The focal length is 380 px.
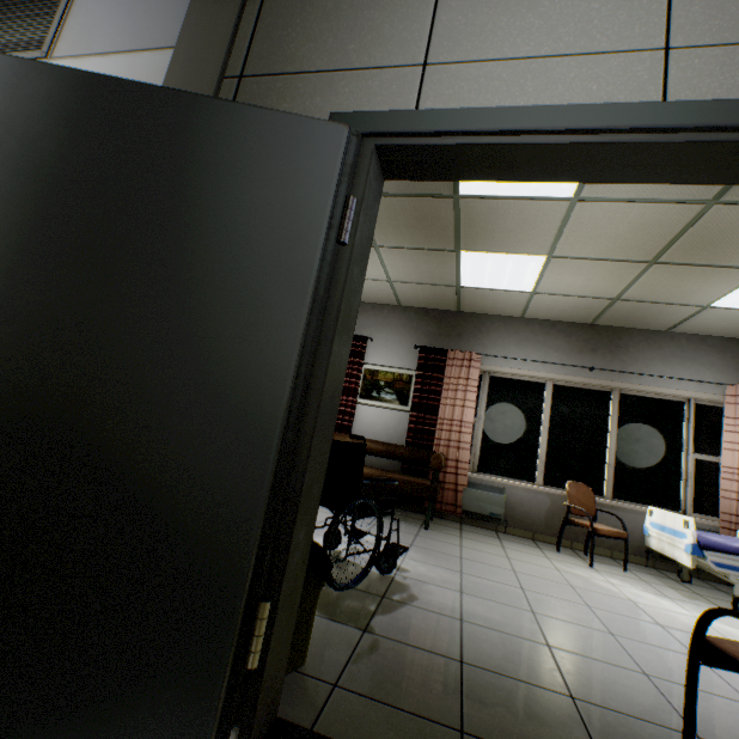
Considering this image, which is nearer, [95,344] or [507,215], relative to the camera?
[95,344]

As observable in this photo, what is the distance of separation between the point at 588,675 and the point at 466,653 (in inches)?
25.6

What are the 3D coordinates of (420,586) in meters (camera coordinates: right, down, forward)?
(0.37, 1.59, 2.80)

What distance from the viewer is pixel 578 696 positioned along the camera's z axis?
1772mm

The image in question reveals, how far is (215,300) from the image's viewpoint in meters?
1.24

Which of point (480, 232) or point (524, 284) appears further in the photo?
point (524, 284)

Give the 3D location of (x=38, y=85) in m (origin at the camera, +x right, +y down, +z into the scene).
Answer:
(-1.14, -0.98, 1.33)

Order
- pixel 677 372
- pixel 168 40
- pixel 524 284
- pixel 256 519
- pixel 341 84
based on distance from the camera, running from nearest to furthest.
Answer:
pixel 256 519
pixel 341 84
pixel 168 40
pixel 524 284
pixel 677 372

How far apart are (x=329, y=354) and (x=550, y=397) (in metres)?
5.48

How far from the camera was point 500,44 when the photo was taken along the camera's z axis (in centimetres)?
142

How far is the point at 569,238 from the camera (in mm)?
3829

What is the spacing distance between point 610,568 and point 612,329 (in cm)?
333

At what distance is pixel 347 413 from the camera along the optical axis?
6241mm

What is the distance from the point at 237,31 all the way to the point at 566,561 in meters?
5.50

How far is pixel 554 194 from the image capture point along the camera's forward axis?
3261 mm

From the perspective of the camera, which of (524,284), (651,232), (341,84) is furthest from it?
(524,284)

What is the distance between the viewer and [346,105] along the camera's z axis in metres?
1.52

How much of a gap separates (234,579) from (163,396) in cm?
58

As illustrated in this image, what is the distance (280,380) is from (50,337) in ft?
2.36

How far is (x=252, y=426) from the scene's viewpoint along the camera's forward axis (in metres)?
1.18

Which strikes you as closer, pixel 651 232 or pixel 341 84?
pixel 341 84

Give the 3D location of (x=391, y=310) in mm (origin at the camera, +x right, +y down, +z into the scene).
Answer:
(390, -1031, 6657)

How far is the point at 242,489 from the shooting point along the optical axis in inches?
45.1
